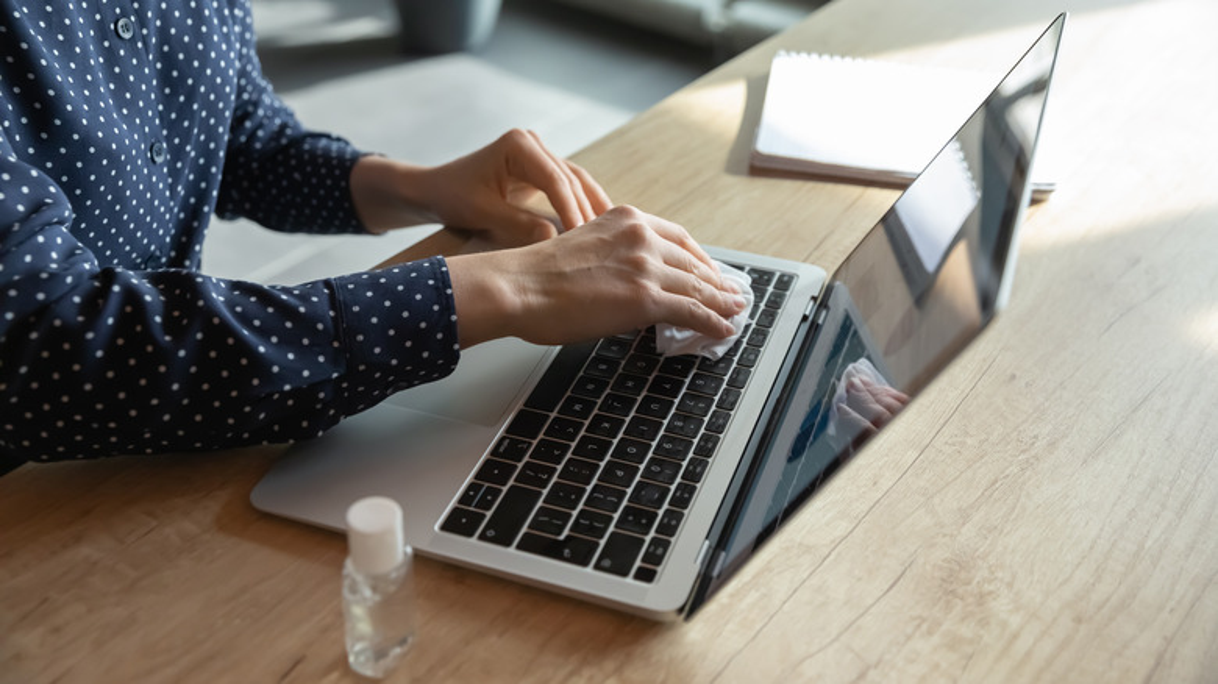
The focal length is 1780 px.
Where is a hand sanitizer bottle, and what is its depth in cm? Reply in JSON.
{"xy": [377, 587], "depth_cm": 73.8}
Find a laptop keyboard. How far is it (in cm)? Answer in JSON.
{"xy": [612, 447], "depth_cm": 86.7}
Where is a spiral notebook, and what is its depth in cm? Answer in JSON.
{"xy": [864, 117], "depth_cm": 118.0}
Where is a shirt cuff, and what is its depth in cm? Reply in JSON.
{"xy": [398, 327], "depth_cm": 86.6}
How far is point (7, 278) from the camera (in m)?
0.810
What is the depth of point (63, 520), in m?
0.828
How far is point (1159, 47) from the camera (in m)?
1.309
